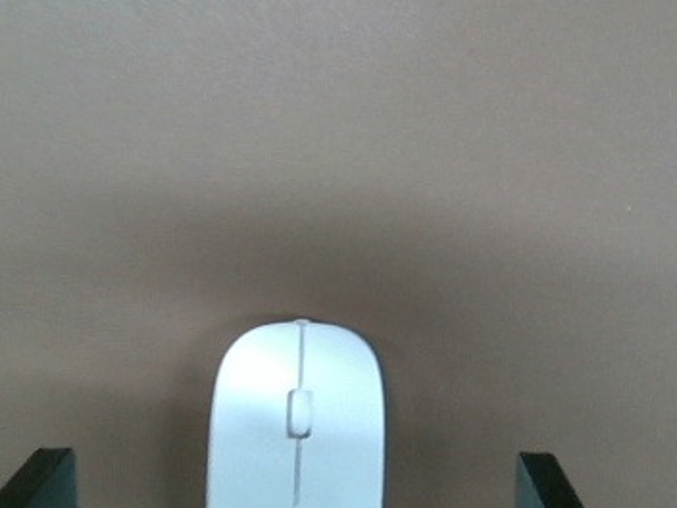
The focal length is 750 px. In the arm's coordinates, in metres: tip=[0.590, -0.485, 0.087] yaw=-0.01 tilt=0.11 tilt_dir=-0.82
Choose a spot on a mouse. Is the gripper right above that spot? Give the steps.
Mouse: at (297, 410)
Where the gripper would land: (293, 329)
Error right in the picture: about -0.001 m
Error up in the picture: about -0.024 m
Picture right, in the arm's axes = (cos(yaw), sin(yaw)) = (cos(-0.01), sin(-0.01)) = (1.000, -0.010)
Picture up, in the arm's axes = (-sin(yaw), cos(yaw)) = (0.010, 1.000)
Move = error right * picture right + error up * picture up = -0.001 * (1.000, -0.010) + (-0.024) * (0.010, 1.000) = (-0.001, -0.024) m
Goal = tip + move = (0.590, -0.485) + (-0.001, -0.024) = (0.589, -0.509) m
Distance to move = sqrt((-0.001)^2 + (-0.024)^2) = 0.024 m
Lined up (within 0.02 m)? 0.024 >= 0.02, so no
